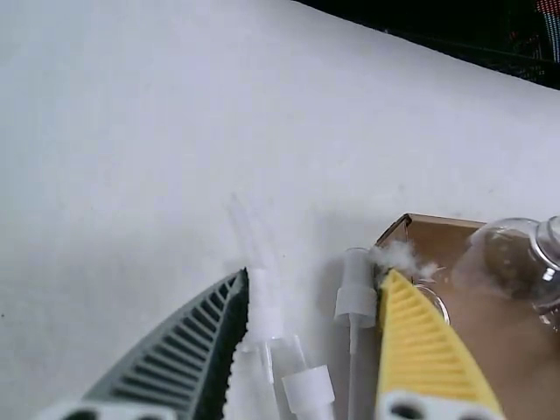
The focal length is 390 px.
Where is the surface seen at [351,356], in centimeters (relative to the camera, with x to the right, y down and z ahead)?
(3.6, 7.4, 20.2)

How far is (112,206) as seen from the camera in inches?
8.68

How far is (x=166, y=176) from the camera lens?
239mm

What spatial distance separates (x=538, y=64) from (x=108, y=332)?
605 millimetres

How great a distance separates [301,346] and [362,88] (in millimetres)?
214

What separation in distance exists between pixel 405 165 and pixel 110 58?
0.731ft

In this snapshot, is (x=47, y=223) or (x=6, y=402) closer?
(x=6, y=402)

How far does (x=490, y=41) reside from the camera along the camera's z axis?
0.519 meters

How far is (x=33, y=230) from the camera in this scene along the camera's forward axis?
20.4 centimetres

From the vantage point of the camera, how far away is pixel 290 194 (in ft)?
0.825

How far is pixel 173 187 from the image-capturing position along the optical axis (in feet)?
0.773

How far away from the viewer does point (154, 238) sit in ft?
0.708

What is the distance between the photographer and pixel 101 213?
0.217 meters

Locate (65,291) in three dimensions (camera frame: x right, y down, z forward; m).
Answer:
(-0.104, 0.039, 0.191)

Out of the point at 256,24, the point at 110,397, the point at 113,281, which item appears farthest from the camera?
the point at 256,24

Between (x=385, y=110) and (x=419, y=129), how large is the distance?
0.030 m

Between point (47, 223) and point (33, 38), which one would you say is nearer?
point (47, 223)

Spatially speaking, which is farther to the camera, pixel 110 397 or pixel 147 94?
pixel 147 94

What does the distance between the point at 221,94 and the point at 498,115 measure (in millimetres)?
236

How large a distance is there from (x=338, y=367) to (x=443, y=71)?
283 mm

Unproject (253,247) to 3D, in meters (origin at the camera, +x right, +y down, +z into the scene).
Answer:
(-0.015, 0.021, 0.226)

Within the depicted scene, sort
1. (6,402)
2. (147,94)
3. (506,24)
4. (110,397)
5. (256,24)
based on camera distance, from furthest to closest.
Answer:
(506,24), (256,24), (147,94), (6,402), (110,397)

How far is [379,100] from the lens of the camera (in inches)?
12.54
